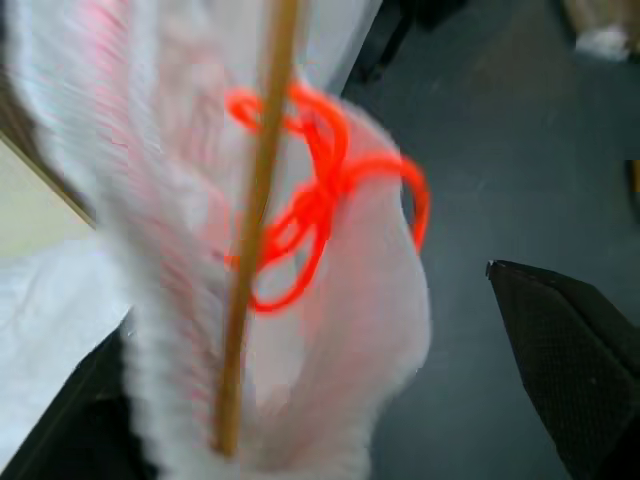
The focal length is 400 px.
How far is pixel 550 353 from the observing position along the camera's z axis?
3.05 inches

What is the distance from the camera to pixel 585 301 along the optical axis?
73 mm

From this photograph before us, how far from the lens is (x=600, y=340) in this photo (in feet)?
0.211

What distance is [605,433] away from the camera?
0.063 m

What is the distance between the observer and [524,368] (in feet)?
0.288

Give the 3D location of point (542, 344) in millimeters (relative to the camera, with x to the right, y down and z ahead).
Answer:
(47, 21, 80)

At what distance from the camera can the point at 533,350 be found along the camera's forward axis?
0.084 m

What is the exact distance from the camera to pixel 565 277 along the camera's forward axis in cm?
8.1

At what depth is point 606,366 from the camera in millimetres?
62

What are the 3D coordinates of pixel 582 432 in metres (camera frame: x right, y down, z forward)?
(0.047, 0.034, 0.068)

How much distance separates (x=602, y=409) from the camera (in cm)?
6.3

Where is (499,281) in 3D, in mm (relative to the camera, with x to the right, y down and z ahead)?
(47, 11, 100)
